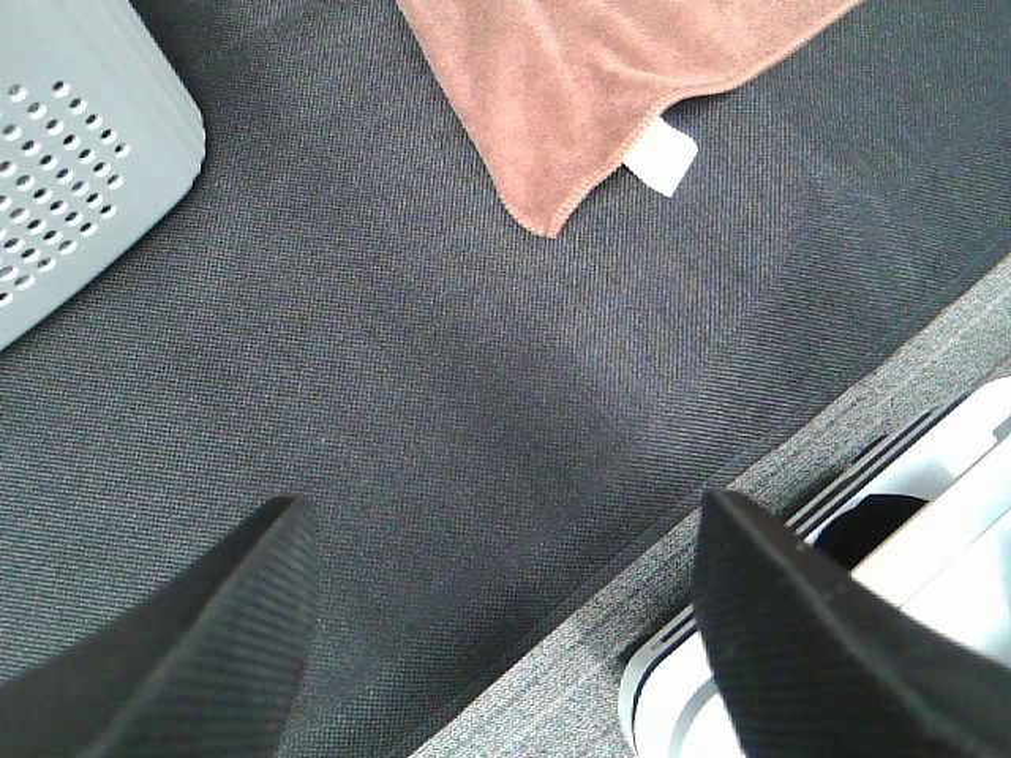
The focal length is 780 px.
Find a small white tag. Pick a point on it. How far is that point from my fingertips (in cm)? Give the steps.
Where the fingertips would meet: pixel (502, 549), depth ~ 12.1 cm
Small white tag: pixel (661, 157), depth ~ 34.4 cm
Forward = object depth - fingertip depth = 34.4 - 12.1 = 22.3 cm
Right of the fingertips ~ 7.0 cm
Down from the fingertips ~ -11.4 cm
Straight-line distance = sqrt(forward**2 + right**2 + down**2) = sqrt(22.3**2 + 7.0**2 + (-11.4)**2) = 26.0 cm
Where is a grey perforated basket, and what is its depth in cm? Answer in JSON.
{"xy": [100, 119], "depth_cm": 27.5}
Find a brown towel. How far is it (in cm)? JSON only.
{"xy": [553, 82], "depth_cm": 35.3}
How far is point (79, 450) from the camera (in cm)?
32.0
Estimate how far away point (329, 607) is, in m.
0.301
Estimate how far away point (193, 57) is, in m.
0.367
